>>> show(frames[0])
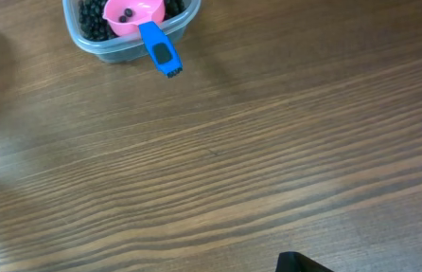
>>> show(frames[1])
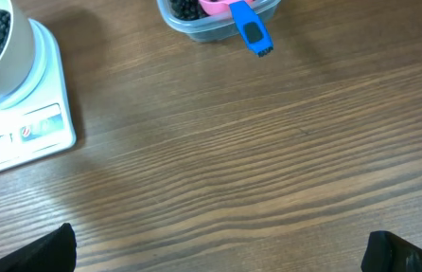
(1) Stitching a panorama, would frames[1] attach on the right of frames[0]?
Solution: no
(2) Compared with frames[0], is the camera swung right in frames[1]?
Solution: no
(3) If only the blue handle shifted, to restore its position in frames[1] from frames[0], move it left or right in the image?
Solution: right
